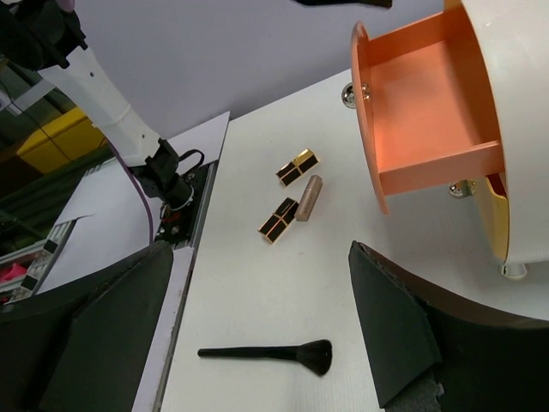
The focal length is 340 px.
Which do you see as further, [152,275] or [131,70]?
[131,70]

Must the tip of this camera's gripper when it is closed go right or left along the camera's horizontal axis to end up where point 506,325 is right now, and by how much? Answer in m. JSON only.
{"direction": "right", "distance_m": 0.047}

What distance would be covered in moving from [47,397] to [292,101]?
760 mm

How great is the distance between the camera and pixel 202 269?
569mm

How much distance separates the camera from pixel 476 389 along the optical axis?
0.202ft

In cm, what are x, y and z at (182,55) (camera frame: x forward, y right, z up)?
(78.8, -21.8, 36.7)

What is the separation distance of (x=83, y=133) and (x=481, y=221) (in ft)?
11.48

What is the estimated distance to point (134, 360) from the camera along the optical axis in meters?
0.11

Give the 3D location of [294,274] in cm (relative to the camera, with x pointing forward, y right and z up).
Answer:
(47.1, 2.8, -8.8)

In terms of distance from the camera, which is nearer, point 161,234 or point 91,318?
point 91,318

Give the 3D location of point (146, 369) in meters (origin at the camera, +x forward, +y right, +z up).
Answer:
(0.487, -0.188, -0.232)

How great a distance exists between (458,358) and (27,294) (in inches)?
39.25

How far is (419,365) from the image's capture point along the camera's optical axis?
0.08m

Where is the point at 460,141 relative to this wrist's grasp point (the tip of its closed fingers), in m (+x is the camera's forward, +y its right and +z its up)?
(0.098, 0.144, 0.069)

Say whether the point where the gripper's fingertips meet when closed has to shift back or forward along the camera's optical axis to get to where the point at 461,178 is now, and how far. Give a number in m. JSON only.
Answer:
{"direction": "forward", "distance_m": 0.075}

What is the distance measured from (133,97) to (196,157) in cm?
25.1

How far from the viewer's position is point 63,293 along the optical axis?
86mm

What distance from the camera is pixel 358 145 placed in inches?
22.45

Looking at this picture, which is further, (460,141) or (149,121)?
(149,121)

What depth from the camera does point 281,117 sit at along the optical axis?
2.449 feet

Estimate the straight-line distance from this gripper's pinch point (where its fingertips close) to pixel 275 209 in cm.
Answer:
42.2

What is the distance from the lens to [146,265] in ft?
0.39

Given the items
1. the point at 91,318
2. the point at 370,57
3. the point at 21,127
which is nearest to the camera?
the point at 91,318

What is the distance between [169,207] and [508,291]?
591 mm

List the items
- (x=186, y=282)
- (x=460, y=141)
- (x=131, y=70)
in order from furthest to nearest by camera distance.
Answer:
(x=131, y=70)
(x=186, y=282)
(x=460, y=141)

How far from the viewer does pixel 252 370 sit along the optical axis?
16.26 inches

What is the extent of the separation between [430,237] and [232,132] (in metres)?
0.55
